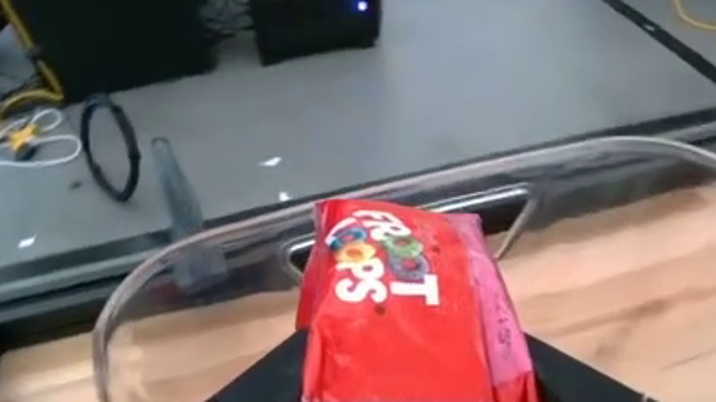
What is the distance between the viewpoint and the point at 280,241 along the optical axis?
268mm

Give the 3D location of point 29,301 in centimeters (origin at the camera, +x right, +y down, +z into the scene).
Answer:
(-14.6, 4.5, 25.6)

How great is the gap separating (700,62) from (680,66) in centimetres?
7.8

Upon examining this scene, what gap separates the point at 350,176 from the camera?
1737mm

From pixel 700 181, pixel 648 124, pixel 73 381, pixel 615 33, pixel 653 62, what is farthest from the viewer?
pixel 615 33

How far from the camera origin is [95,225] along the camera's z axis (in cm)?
165.8

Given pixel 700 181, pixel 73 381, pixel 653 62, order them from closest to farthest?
1. pixel 73 381
2. pixel 700 181
3. pixel 653 62

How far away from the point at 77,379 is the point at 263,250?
3.83 inches

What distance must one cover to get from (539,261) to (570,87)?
6.181 feet

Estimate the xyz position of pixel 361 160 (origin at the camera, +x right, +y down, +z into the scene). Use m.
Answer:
(0.011, -0.119, 1.796)

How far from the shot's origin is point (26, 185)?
182.6 centimetres

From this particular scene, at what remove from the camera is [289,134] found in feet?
6.295

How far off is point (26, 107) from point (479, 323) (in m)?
2.350

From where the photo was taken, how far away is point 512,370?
0.270 ft

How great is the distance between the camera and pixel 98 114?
182.7cm

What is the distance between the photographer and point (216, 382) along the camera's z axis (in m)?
0.239

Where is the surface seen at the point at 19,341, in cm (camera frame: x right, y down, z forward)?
(-15.2, 6.3, 25.6)

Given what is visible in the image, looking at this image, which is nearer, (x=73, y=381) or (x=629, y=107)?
(x=73, y=381)

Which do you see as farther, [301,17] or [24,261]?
[301,17]

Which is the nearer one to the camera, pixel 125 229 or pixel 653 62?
pixel 125 229

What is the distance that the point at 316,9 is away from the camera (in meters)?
2.209

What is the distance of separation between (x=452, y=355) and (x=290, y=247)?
192 millimetres

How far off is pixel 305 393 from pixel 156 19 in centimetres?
220.1
